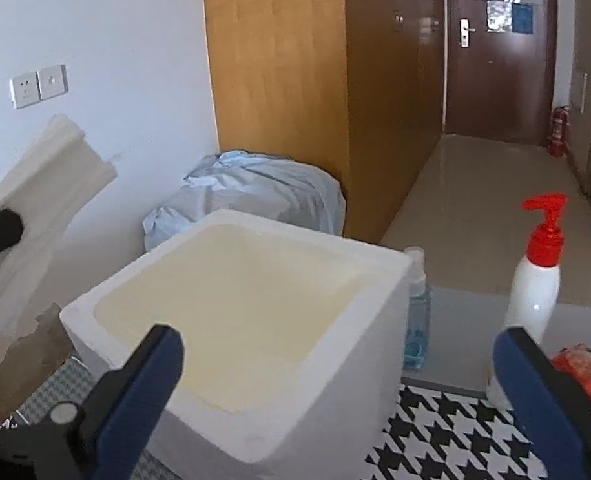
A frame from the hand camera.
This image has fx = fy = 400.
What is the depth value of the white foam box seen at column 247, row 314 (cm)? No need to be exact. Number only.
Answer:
36
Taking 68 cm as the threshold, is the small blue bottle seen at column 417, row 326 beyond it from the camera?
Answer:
nope
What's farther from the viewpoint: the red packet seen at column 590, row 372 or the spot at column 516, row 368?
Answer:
red packet seen at column 590, row 372
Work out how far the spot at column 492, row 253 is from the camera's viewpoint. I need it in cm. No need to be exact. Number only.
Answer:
179
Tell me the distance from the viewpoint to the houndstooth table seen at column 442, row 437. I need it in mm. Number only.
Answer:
295
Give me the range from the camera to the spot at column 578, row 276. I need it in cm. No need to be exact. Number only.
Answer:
152
